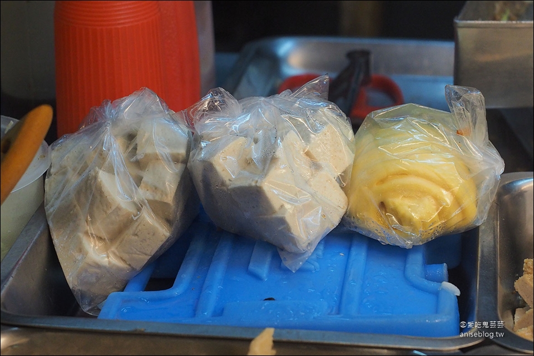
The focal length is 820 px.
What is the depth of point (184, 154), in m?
0.66
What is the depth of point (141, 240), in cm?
64.5
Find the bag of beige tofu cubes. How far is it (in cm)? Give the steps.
Location: (118, 194)
Opposite edges: (83, 308), (151, 91)
Size in the image = sqrt((151 - 83)**2 + (308 - 91)**2) = 227 px
Actual size ~ 18.2 cm
Depth = focal length * actual size / size in the image = 820 * 18.2 / 227 = 65.7 cm
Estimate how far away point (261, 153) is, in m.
0.65
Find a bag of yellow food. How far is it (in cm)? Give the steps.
Location: (423, 171)
Opposite edges: (354, 230), (485, 118)
Size in the image = sqrt((485 - 354)**2 + (230 - 118)**2) = 172 px
Actual size ~ 13.9 cm
Depth = focal length * actual size / size in the image = 820 * 13.9 / 172 = 66.3 cm
